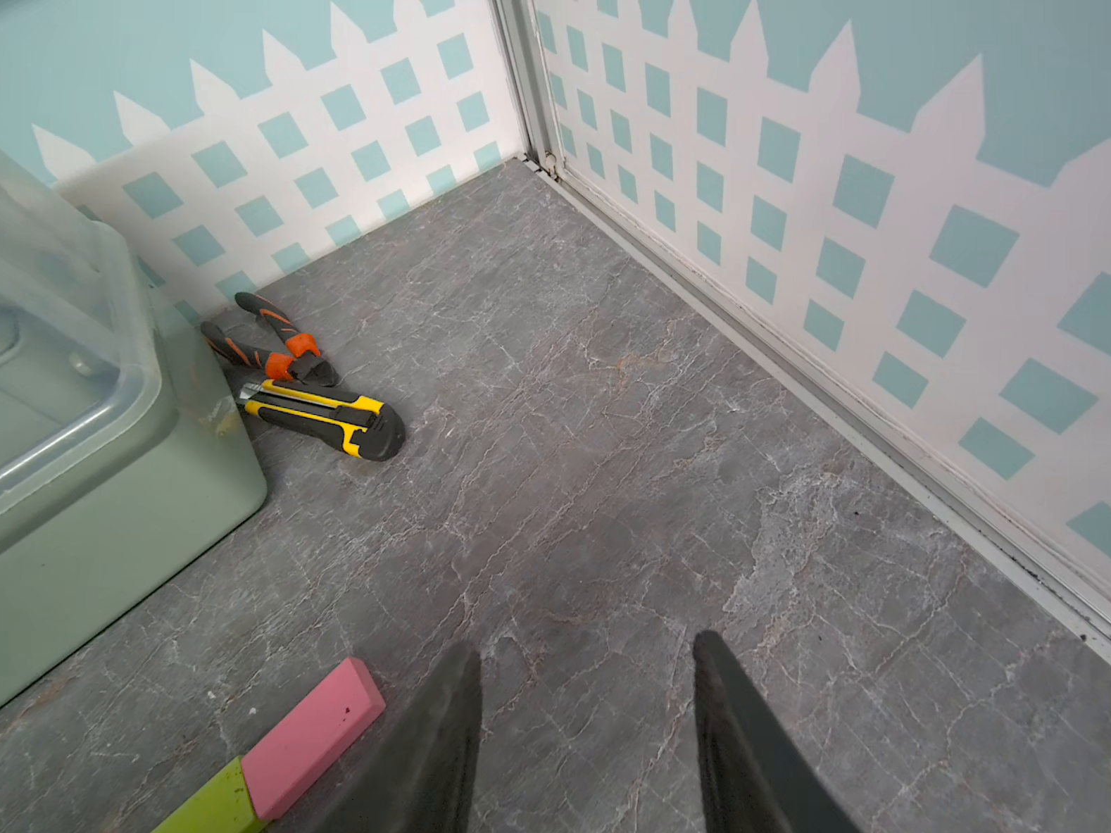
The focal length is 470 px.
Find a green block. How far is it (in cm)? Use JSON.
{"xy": [216, 817], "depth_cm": 21.4}
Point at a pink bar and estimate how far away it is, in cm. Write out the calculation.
Pixel: (296, 752)
Opposite edges: (286, 715), (332, 762)
Size in pixels = sqrt((332 - 286)**2 + (762 - 715)**2) = 66 px
Actual size ~ 3.2 cm
Distance = focal length * actual size / size in pixels = 470 * 3.2 / 66 = 22.8 cm
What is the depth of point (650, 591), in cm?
24.9
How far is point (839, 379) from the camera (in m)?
0.350
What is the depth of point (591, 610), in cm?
24.9
